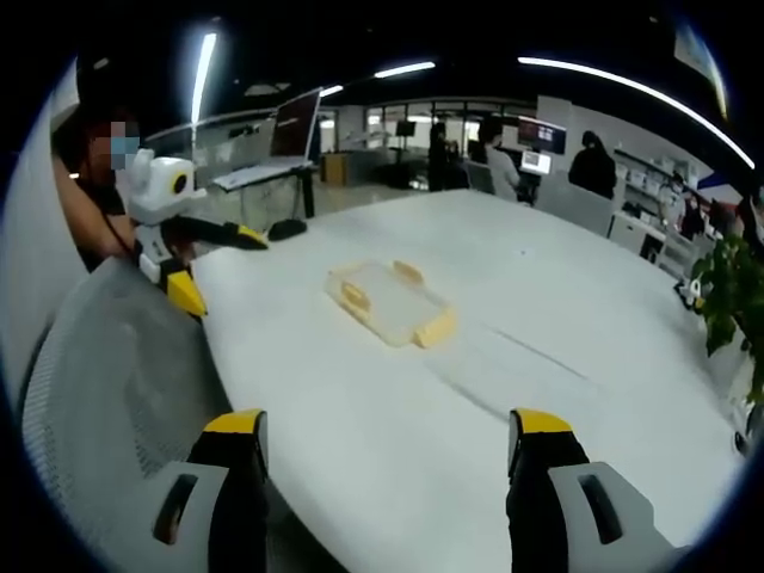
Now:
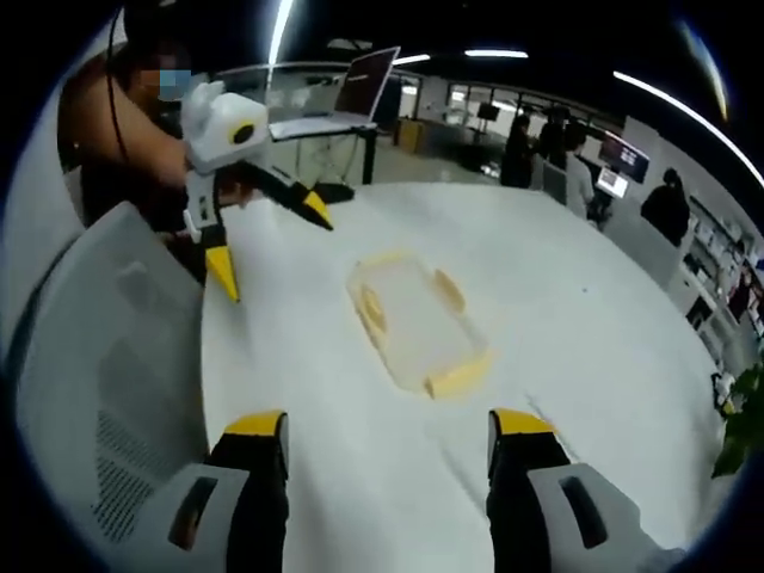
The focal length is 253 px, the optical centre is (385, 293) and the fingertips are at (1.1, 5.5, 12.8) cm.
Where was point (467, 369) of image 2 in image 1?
[440, 323]
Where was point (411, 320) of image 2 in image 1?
[385, 300]
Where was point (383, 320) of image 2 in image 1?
[365, 301]
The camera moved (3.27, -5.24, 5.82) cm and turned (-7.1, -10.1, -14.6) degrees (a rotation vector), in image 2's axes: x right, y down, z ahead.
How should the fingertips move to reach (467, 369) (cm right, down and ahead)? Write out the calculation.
Match in image 1: (440, 323)
Lens distortion: too large to triangulate
Estimated depth ≈ 22.9 cm
Right of the camera ≈ 8.0 cm
Down from the camera ≈ 7.4 cm
Offset = (right, down, depth) - fingertips = (8.0, 7.4, 22.9) - (1.1, 5.5, 12.8) = (6.9, 1.9, 10.1) cm
Would the fingertips close on that exact spot? no
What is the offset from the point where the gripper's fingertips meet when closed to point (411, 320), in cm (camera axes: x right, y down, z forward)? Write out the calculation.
Match in image 1: (385, 300)
Lens distortion: small
With the camera's turn undone = (385, 300) rotated by (7.1, 10.1, 14.6) degrees = (432, 274)
Disparity in y = 274 - 320 = -46 px
Pixels from centre = 274 - 293 = -19 px
Depth = (focal length · move down - pixels from centre · move ahead) / disparity = (253 · (-5.24) - (-19) · 5.82) / (-46) = (-1325.72 - (-110.58)) / (-46) = -1215.14 / (-46) = 26.4 cm
Right of the camera = (x - centre x) · depth / focal length = (411 - 385) · 26.4 / 253 = 2.7 cm
Down from the camera = (y - centre y) · depth / focal length = (320 - 293) · 26.4 / 253 = 2.8 cm
Offset = (right, down, depth) - fingertips = (2.7, 2.8, 26.4) - (1.1, 5.5, 12.8) = (1.6, -2.7, 13.6) cm
Would the fingertips close on that exact spot? no
